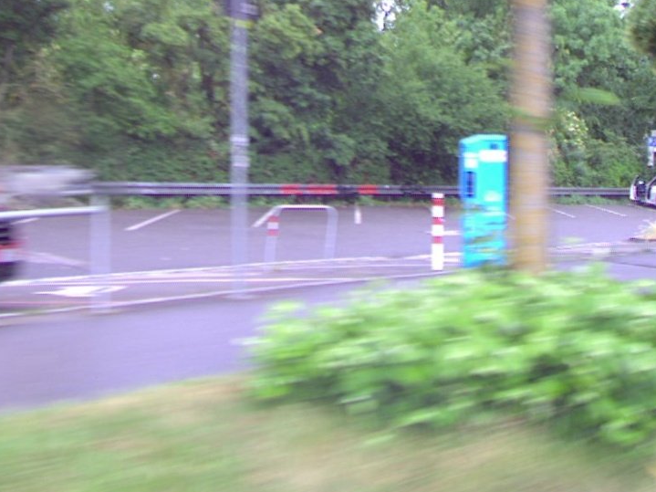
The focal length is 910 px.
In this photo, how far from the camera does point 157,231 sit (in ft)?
62.0

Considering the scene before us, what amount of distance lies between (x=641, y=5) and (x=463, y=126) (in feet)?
52.1

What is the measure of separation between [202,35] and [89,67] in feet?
23.0

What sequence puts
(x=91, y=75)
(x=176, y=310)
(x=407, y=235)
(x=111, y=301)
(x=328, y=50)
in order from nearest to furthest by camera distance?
(x=176, y=310) → (x=111, y=301) → (x=407, y=235) → (x=91, y=75) → (x=328, y=50)

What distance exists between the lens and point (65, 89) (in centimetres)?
2530

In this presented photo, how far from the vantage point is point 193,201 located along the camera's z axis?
26.0 m

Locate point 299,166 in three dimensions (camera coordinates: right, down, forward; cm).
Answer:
(-94, -248, 2923)

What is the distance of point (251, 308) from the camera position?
321 inches

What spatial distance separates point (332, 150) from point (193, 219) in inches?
346

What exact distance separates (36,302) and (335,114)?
2463cm

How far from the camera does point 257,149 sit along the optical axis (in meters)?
28.3

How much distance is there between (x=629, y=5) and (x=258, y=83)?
538 inches

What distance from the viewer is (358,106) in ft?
106

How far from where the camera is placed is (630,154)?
43796 millimetres

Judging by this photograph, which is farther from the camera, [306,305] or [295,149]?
[295,149]

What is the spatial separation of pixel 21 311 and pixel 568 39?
132ft

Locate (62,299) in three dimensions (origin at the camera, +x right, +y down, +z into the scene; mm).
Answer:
(-2574, 502, 8699)

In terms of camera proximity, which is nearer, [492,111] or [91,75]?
[91,75]

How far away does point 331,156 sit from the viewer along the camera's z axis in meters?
30.3

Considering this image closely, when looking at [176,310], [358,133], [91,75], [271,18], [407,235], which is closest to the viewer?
[176,310]

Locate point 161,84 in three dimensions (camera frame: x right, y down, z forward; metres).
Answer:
(-5.03, -4.66, 26.62)

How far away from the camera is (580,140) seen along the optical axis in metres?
40.8

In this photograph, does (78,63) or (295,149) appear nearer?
(78,63)
